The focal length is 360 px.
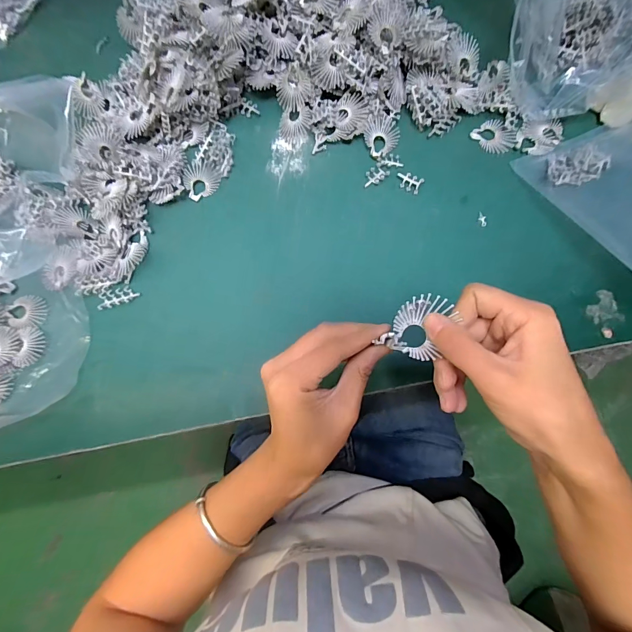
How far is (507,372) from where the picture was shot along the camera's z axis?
19.1 centimetres

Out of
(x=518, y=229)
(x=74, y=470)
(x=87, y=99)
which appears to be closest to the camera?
(x=518, y=229)

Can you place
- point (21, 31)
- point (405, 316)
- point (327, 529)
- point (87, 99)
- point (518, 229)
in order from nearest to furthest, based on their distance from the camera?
point (405, 316) < point (327, 529) < point (518, 229) < point (87, 99) < point (21, 31)

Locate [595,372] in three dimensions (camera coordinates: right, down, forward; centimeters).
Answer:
(79.2, 16.1, 101.7)

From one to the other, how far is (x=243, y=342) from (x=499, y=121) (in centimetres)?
36.7

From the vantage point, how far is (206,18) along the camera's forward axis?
0.354 m

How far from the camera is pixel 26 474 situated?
984mm

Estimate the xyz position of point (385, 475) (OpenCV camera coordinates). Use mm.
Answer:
(81, 185, 418)

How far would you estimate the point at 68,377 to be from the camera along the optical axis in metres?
0.358

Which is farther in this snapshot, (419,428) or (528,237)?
(419,428)

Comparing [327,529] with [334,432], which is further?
[327,529]

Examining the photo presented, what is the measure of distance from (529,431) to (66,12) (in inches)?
27.86

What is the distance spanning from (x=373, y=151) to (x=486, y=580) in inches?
16.96

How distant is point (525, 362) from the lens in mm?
192

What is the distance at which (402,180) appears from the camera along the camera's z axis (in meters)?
0.387

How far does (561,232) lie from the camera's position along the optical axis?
0.359 m

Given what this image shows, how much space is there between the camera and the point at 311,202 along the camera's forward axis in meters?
0.395

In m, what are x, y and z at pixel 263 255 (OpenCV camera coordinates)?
(-0.057, -0.066, 0.387)

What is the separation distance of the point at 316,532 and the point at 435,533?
112 mm

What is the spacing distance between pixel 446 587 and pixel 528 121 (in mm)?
443

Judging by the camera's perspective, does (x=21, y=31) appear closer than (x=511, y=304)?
No

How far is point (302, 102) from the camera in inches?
15.56

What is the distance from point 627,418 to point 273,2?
1227 mm
